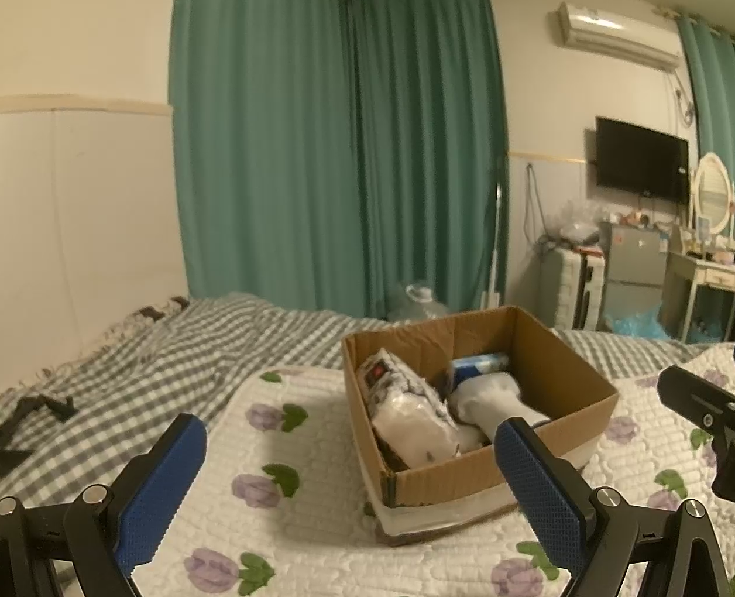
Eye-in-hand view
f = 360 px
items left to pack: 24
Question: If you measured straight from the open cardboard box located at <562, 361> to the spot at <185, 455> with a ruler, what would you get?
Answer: 34.6 cm

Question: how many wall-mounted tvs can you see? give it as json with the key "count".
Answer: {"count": 1}

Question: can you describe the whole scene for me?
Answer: it's a room with long green curtains, pale walls, and a bed covered with a checked cloth and a white quilt with purple flowers. a cardboard box holding some white and blue items sits on the quilt, with dark gripper fingers with blue pads in front. in the back right there's a small fridge, a dressing table with an oval mirror, and an air conditioner up on the wall.

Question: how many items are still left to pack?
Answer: there are 24 items left to pack.

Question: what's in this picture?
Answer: an open cardboard box with a few items inside sits on a floral quilt in a bedroom, with a gripper in front of it.

